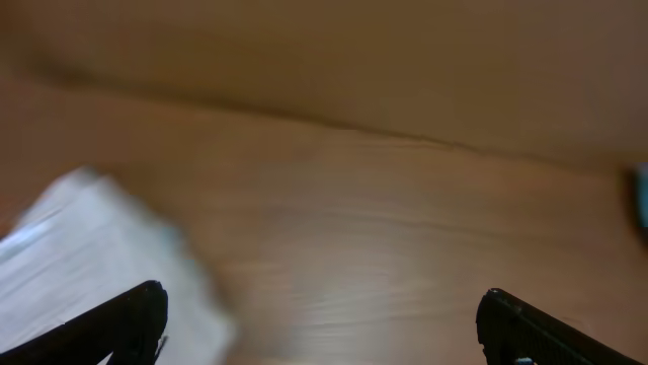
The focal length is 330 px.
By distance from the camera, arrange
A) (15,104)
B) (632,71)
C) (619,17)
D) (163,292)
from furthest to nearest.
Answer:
1. (15,104)
2. (632,71)
3. (619,17)
4. (163,292)

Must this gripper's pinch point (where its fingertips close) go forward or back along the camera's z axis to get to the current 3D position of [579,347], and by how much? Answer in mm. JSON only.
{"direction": "back", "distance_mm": 34}

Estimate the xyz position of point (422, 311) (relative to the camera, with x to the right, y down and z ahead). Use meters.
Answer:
(0.143, 0.189, 0.482)

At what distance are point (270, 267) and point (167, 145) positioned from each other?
26.0 cm

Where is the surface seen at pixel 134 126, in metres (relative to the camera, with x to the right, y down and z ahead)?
(-0.313, -0.094, 0.535)

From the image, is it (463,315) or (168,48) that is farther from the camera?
(463,315)

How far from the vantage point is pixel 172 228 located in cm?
47.4

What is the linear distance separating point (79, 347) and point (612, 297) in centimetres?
73.1

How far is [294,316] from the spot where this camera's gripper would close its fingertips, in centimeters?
38.7

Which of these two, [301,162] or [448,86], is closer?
[448,86]

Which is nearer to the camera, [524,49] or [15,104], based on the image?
[524,49]

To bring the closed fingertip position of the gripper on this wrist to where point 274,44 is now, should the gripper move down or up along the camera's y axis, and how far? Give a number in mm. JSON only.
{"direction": "up", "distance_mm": 217}

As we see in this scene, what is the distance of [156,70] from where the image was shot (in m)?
0.49

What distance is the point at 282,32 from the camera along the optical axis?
1.362 ft

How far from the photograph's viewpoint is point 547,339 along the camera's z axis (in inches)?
2.65

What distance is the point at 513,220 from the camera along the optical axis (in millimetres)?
579

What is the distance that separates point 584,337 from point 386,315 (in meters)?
0.44

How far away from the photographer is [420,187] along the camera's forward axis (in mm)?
576

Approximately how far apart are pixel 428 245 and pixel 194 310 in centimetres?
35.5

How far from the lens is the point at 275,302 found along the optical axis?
0.45 m

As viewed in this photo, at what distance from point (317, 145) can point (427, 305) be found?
312 mm

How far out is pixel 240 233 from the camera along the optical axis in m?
0.49

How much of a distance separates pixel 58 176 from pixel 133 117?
0.14 m

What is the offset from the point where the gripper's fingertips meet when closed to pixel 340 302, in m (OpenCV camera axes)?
(0.023, 0.136, 0.373)

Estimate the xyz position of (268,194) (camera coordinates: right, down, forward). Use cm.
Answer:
(-8.9, 1.7, 52.2)

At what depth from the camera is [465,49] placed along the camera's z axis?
42.7cm

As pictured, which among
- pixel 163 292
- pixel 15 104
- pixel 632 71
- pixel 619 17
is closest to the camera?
pixel 163 292
